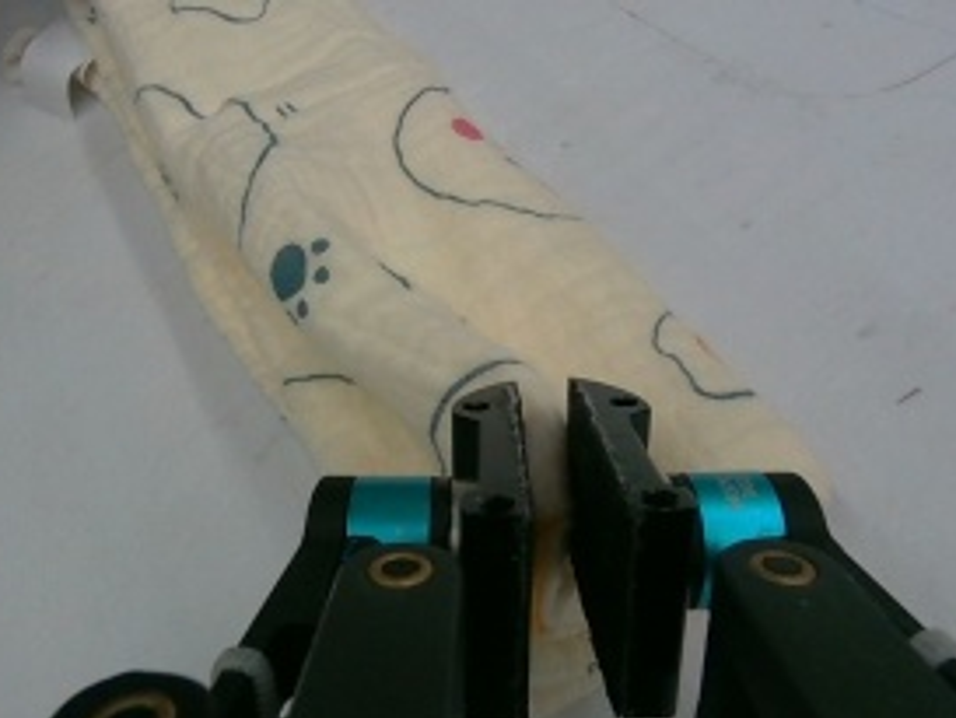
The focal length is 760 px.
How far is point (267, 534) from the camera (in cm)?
14.8
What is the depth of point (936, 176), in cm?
15.1
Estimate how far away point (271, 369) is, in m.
0.17
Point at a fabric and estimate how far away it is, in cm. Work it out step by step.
Location: (407, 281)
Edge pixels: (271, 396), (526, 177)
Size in pixels = √((526 − 271)² + (396 − 177)²) = 336 px
Actual size ≈ 7.4 cm
Distance = focal length × actual size ÷ size in pixels = 760 × 7.4 ÷ 336 = 16.7 cm
